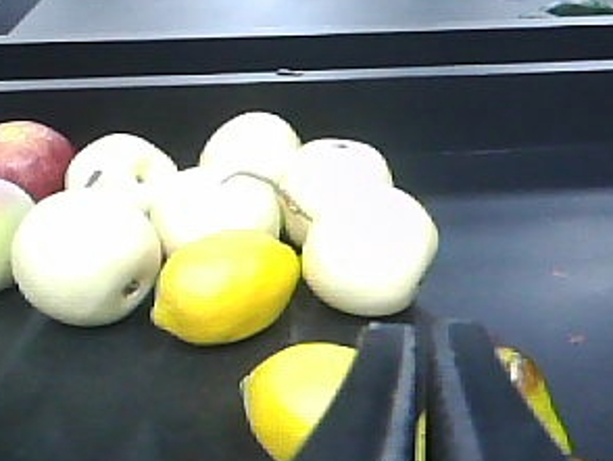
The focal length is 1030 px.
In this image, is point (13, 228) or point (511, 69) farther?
point (511, 69)

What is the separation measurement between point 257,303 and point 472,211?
0.726 feet

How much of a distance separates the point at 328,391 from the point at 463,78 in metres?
0.410

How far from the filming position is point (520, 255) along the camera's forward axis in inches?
27.99

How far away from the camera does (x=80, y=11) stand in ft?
4.163

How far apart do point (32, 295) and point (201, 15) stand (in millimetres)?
662

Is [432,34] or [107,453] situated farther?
[432,34]

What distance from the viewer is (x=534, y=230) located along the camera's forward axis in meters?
0.743

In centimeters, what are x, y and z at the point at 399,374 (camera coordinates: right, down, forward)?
(0.9, 1.4, 10.3)

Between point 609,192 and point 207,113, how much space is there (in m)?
0.329

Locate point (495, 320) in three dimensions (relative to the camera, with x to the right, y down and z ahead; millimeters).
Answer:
(117, 56, 644)

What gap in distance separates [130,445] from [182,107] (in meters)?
0.351

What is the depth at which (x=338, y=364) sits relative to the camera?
1.683ft

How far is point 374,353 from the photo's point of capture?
107 mm

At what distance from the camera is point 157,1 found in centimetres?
129.6

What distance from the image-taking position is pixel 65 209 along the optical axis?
64.4 centimetres

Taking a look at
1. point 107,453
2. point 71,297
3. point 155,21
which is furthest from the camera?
point 155,21

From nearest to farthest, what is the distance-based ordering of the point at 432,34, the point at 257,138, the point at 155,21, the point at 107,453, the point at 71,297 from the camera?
the point at 107,453, the point at 71,297, the point at 257,138, the point at 432,34, the point at 155,21

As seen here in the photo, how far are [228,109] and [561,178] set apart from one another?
27.6 centimetres

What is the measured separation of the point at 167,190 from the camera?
0.687 metres

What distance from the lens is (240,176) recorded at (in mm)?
689

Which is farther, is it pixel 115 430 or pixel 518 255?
pixel 518 255

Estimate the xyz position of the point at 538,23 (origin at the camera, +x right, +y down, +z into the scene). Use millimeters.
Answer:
(214, -191, 932)
